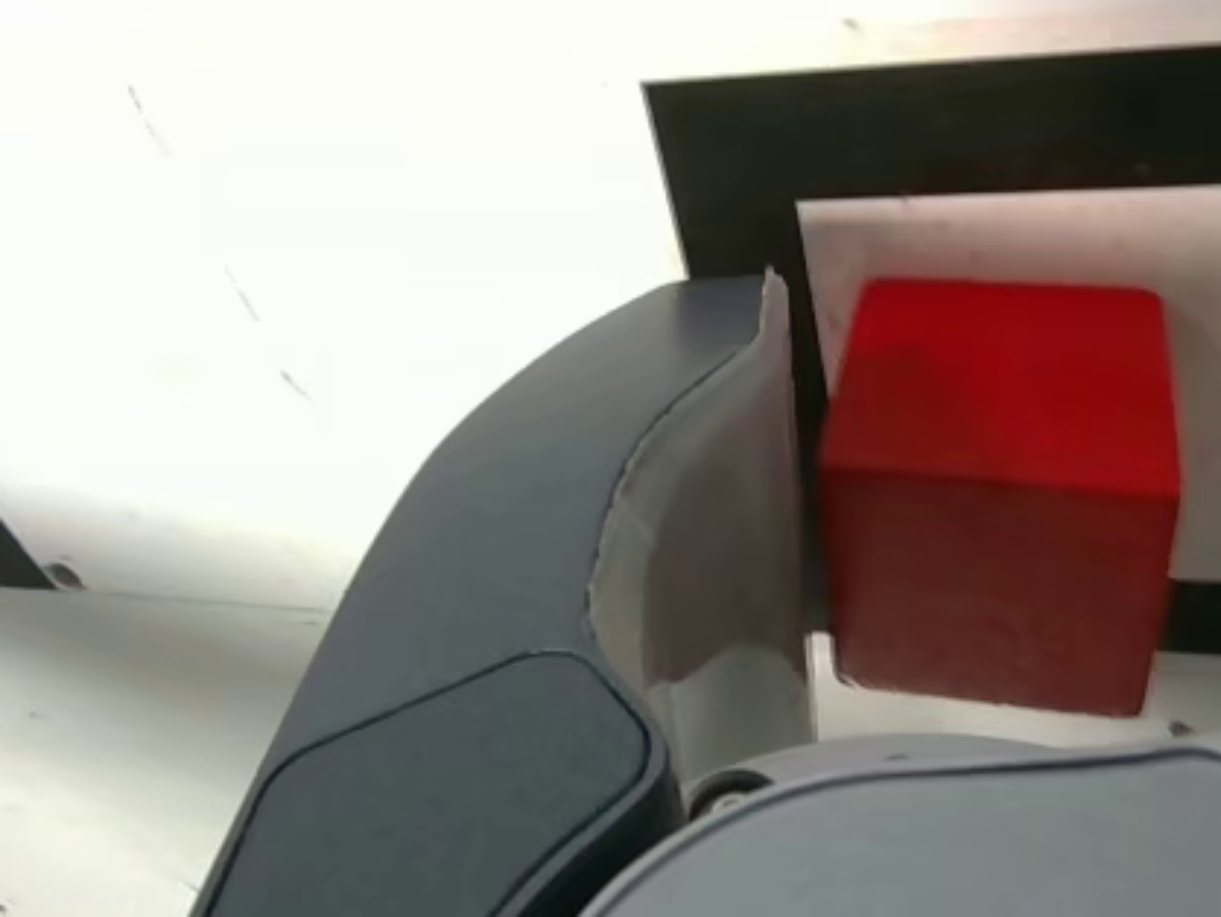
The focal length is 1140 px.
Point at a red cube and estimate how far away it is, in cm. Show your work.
Location: (1000, 442)
Edge pixels: (823, 487), (1179, 505)
Apparent size = √((1179 - 823)² + (505 - 487)²) = 356 px
Physical size ≈ 3.9 cm
Distance = focal length · physical size / apparent size = 1140 · 3.9 / 356 = 12.5 cm
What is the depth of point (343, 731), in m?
0.071
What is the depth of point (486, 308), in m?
0.177
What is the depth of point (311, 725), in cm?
7.2
